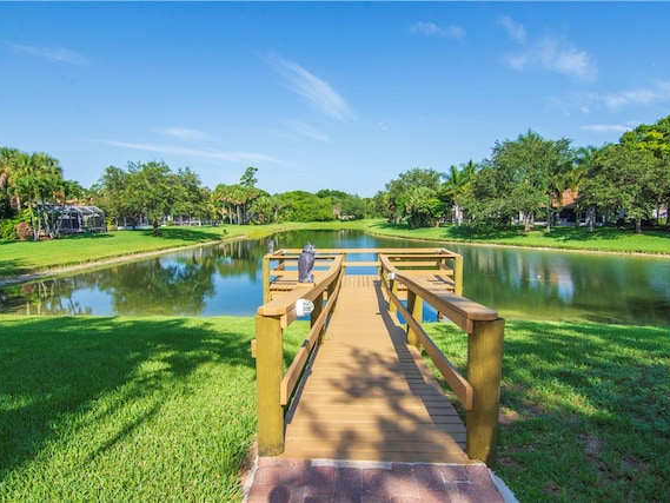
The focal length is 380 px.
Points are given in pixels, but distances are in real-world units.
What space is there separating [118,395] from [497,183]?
42045mm

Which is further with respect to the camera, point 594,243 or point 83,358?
point 594,243

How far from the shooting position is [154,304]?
13.7 m

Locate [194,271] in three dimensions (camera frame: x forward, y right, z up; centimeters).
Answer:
(2180, -800, -115)

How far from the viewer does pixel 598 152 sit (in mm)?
37887

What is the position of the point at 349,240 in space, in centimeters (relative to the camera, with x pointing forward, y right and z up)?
(4325, 160, 119)

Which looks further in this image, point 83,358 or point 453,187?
point 453,187

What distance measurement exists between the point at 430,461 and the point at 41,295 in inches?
679

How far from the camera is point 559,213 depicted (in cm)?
5080

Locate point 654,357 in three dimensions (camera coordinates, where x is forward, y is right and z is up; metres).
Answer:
(4.56, 3.80, -1.26)

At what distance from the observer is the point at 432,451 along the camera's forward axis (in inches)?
102

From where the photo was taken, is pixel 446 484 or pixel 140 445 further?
pixel 140 445

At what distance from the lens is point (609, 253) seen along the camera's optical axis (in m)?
26.7

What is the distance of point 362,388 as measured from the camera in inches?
145

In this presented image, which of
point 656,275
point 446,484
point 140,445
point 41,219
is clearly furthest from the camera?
point 41,219

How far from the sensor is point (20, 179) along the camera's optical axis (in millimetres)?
29416

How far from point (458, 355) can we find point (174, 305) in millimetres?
11211

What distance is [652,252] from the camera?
83.0 ft

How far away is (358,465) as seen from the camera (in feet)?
8.02

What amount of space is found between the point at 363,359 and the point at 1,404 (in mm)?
3477

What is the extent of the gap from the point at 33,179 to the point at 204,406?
3487 centimetres

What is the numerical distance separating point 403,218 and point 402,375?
59952mm

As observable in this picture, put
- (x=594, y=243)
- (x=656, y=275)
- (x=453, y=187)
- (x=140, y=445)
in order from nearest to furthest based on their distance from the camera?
1. (x=140, y=445)
2. (x=656, y=275)
3. (x=594, y=243)
4. (x=453, y=187)
